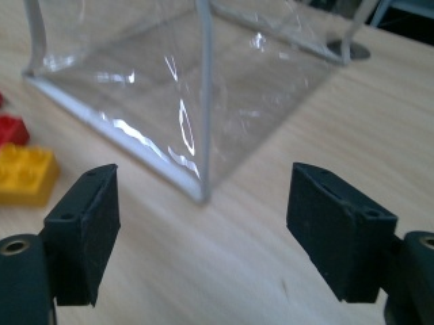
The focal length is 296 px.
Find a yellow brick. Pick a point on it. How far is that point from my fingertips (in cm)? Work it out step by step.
Where the fingertips would meet: at (201, 179), depth ~ 11.2 cm
Yellow brick: at (22, 171), depth ~ 17.2 cm
Forward = object depth - fingertip depth = 17.2 - 11.2 = 6.0 cm
Right of the fingertips ~ -10.0 cm
Down from the fingertips ~ -0.1 cm
Total distance = sqrt(forward**2 + right**2 + down**2) = sqrt(6.0**2 + (-10.0)**2 + (-0.1)**2) = 11.7 cm
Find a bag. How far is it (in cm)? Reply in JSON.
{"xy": [176, 82], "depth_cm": 27.3}
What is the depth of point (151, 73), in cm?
27.9
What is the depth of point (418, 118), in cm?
25.7
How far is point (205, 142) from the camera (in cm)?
21.7
